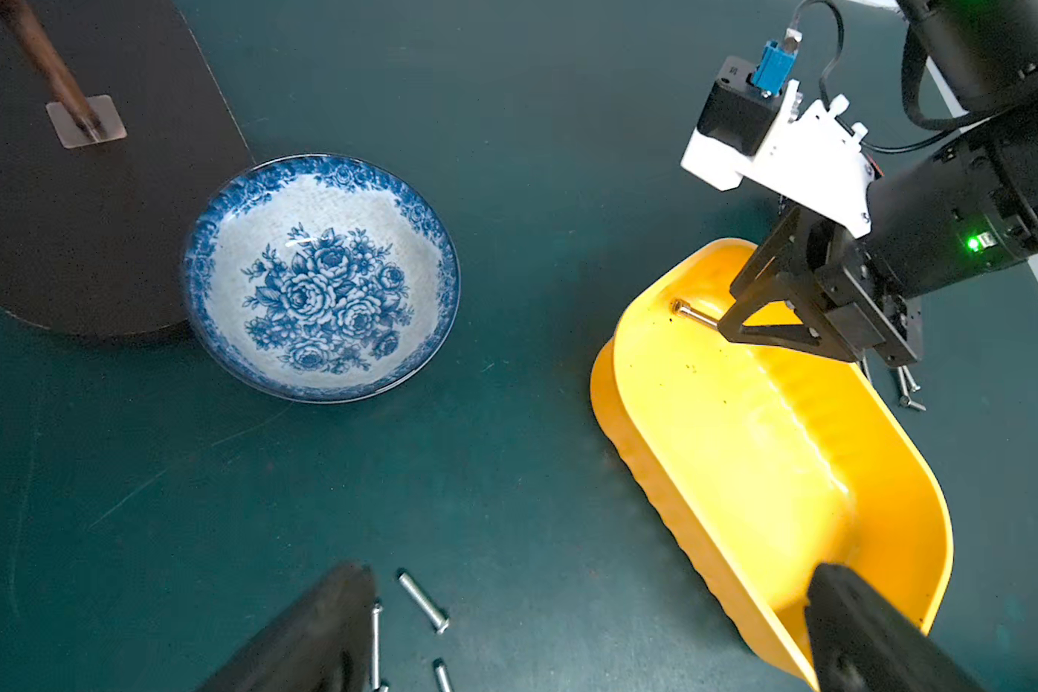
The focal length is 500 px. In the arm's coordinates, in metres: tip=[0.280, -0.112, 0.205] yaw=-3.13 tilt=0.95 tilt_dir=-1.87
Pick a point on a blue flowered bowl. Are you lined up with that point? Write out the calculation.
Blue flowered bowl: at (319, 258)
Going straight down, the gripper lands at: (444, 567)
Offset right in the image ~ -0.084 m
Offset up in the image ~ 0.142 m
Image right, in the arm's axes = (cos(yaw), sin(yaw)) = (cos(-3.13), sin(-3.13)) = (-1.000, -0.012)
Image up, in the arm's axes = (-sin(yaw), cos(yaw)) = (0.012, -1.000)
Move = offset right * image right + offset up * image up = -0.084 * (-1.000, -0.012) + 0.142 * (0.012, -1.000) = (0.086, -0.141) m
Goal = tip + move = (0.280, -0.112) + (0.086, -0.141) = (0.366, -0.253) m
Distance to move = sqrt(0.086**2 + (-0.141)**2) = 0.165 m
Lined up (within 0.02 m)? 0.165 >= 0.02, so no
